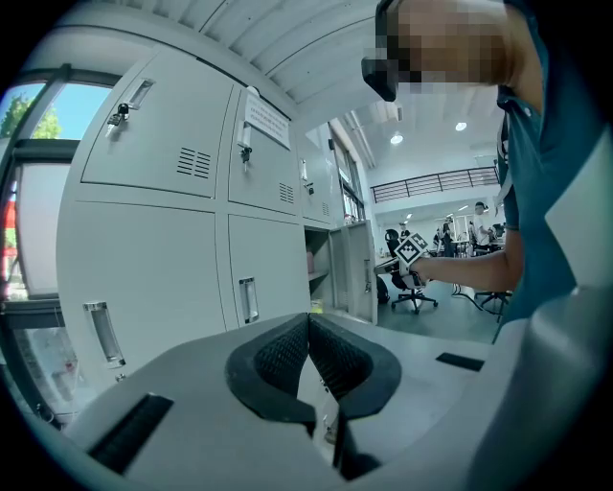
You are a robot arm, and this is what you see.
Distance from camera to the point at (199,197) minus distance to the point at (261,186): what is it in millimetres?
-137 millimeters.
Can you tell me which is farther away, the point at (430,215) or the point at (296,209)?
The point at (430,215).
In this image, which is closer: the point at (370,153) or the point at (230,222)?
The point at (230,222).
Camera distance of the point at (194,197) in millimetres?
236 millimeters.
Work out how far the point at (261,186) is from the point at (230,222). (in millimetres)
147 millimeters.
